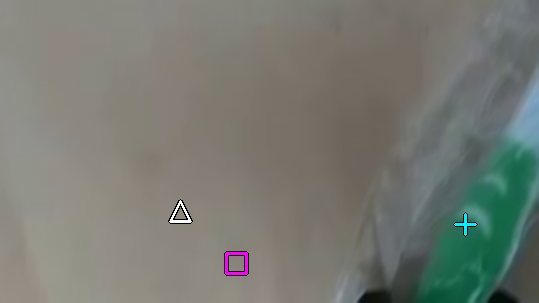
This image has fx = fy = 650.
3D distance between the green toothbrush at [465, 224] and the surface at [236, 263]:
3.8 centimeters
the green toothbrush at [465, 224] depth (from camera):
9.3 centimeters
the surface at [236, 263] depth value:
10.7 centimeters
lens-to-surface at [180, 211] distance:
10.5 centimeters
